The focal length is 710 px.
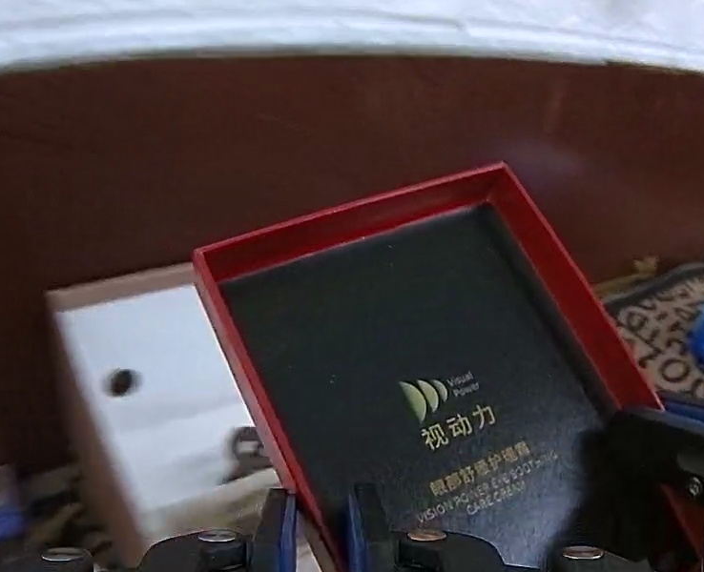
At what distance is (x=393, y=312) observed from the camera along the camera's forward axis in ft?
0.597

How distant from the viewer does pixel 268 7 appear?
0.385 m

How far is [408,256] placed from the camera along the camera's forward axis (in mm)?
193

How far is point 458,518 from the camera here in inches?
6.14

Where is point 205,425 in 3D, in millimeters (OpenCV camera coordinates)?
(-97, 93, 464)

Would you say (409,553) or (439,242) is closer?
(409,553)

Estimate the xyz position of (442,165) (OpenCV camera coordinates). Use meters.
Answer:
(0.063, -0.084, 0.490)

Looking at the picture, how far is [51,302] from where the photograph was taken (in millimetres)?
366

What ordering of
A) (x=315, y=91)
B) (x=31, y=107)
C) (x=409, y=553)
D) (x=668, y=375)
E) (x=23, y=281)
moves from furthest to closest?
(x=668, y=375) > (x=315, y=91) > (x=23, y=281) > (x=31, y=107) > (x=409, y=553)

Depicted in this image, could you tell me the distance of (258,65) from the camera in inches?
14.85

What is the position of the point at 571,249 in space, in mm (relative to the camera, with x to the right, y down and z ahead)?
(201, -35, 633)

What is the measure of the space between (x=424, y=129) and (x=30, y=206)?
254 millimetres

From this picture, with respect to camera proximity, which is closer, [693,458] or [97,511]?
[693,458]

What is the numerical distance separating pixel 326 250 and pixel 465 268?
1.52 inches

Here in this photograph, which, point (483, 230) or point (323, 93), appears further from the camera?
point (323, 93)

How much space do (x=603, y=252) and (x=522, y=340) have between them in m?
0.522

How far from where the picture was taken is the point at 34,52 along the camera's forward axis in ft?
1.046

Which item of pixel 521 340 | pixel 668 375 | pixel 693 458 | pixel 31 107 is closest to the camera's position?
pixel 693 458

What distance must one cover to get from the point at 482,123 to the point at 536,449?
361 mm

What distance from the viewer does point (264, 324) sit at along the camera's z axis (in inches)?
6.91

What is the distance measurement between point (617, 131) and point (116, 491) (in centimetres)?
50.0

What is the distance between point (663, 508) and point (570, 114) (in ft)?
1.435

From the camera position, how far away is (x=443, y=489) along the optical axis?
0.159 meters
